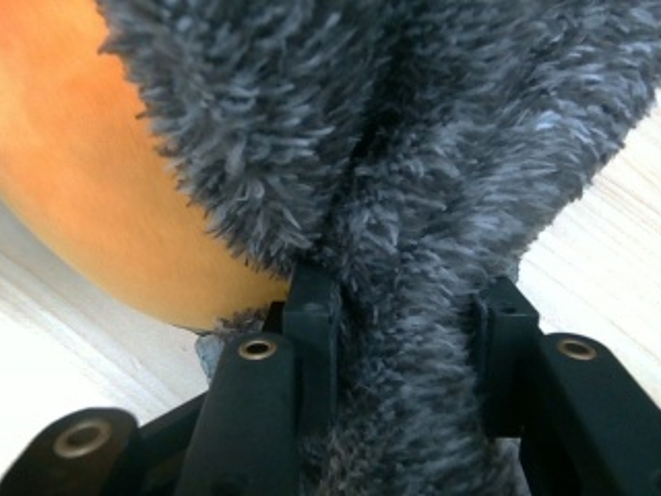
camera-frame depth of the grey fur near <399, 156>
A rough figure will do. Roughly 8 cm.
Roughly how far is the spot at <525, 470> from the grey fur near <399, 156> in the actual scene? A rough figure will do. Roughly 6 cm in a straight line.
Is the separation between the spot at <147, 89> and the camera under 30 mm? No
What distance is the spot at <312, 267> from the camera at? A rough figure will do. Around 9 cm.
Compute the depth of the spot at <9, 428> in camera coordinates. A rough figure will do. Close to 16 cm.
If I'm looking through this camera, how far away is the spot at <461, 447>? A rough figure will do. Somewhere near 8 cm.
